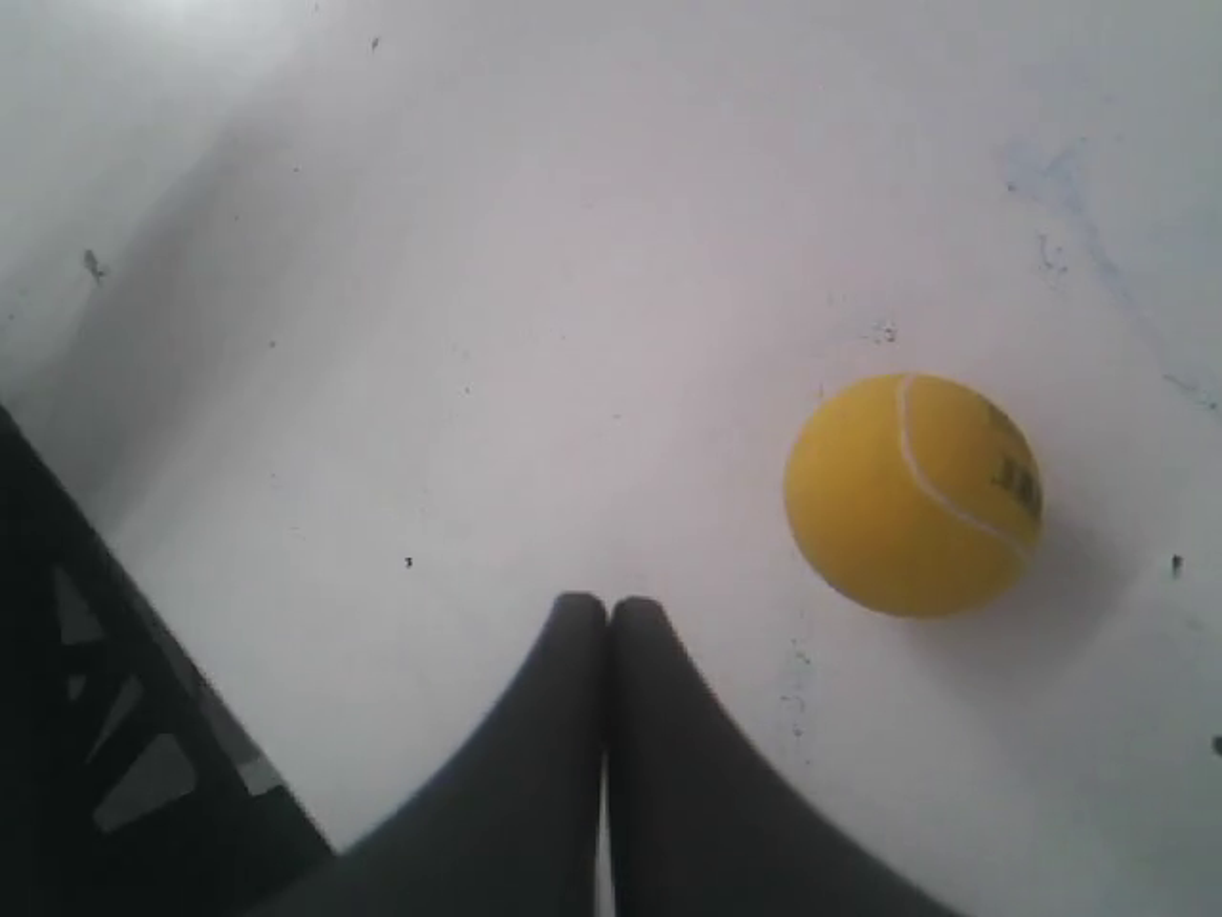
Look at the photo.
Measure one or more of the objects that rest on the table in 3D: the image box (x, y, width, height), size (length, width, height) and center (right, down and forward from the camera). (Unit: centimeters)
yellow tennis ball: [785, 374, 258, 243], [5.5, 5.4, 6.2], [7.4, 1.2, 23.4] cm

